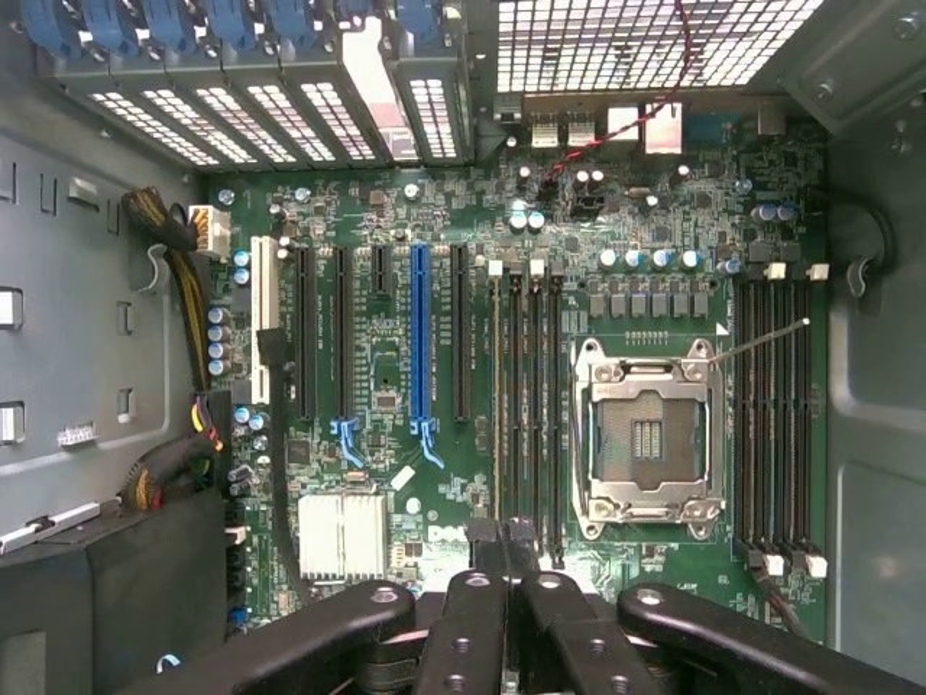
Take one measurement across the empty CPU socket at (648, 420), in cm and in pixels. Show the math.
Actual span ≈ 8.5 cm
Edges: (648, 356), (648, 523)
Apparent span = 523 - 356 = 167 px
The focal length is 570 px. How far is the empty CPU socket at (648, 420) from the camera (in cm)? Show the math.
Depth = focal length * actual span / apparent span = 570 * 8.5 / 167 = 29.0 cm
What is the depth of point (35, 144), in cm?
19.9
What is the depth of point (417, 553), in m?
0.299
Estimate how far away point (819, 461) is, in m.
0.288
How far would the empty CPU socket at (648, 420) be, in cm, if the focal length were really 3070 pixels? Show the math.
Depth = focal length * actual span / apparent span = 3070 * 8.5 / 167 = 156.3 cm
